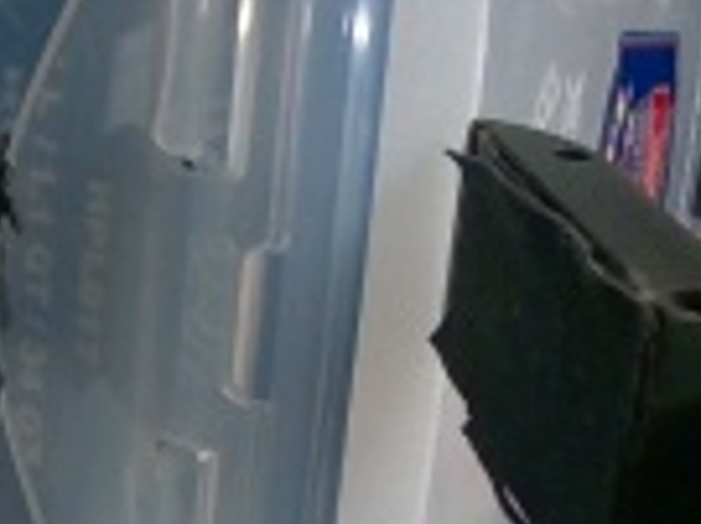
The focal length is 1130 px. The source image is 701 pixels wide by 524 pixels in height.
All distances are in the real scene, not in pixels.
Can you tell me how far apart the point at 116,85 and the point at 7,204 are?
0.019 metres

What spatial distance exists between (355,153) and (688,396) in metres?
0.033

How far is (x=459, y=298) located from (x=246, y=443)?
2.5 centimetres

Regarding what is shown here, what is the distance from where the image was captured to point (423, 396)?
141 millimetres

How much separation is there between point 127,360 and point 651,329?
0.054 metres

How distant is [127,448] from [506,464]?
0.128 feet

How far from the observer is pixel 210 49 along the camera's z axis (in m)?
0.097

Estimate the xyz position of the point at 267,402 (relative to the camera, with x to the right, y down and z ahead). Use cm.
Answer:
(-0.8, 1.2, 10.2)

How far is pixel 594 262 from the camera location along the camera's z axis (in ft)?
0.290

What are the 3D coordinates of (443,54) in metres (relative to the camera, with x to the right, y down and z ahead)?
(0.010, -0.023, 0.128)

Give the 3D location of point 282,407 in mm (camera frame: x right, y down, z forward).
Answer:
(-6, 13, 102)

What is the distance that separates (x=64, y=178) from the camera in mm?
114

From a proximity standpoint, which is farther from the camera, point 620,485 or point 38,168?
point 38,168

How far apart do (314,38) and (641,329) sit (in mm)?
34

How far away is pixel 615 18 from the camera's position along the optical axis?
21.6 cm

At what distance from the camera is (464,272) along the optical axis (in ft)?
0.366

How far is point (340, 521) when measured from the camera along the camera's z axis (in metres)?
0.114

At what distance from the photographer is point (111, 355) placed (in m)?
0.115

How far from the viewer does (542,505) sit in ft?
0.315
